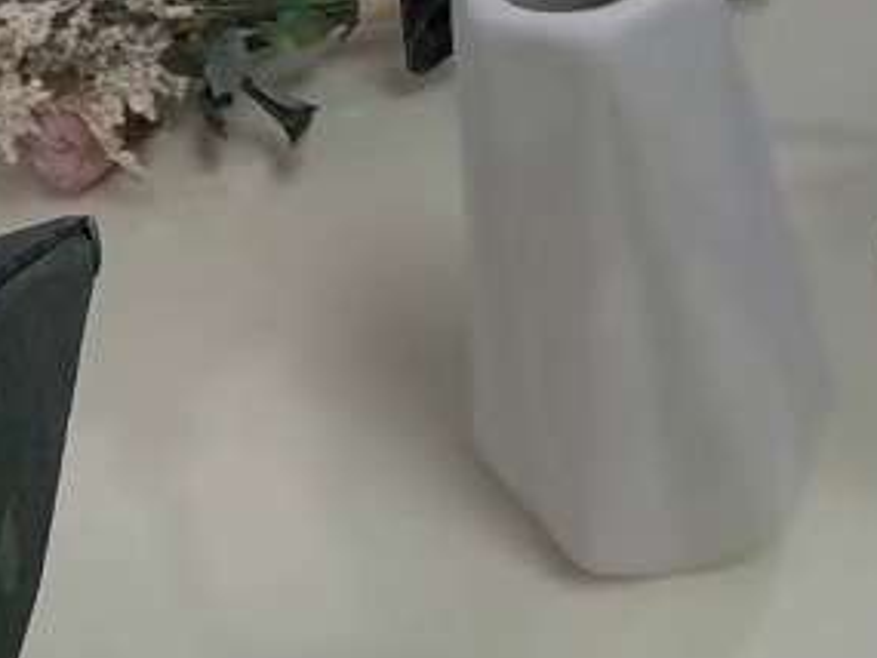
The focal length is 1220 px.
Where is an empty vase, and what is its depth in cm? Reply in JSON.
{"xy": [623, 262], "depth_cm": 23.2}
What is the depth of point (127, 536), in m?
0.303
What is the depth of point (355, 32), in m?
0.433
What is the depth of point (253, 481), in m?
0.305
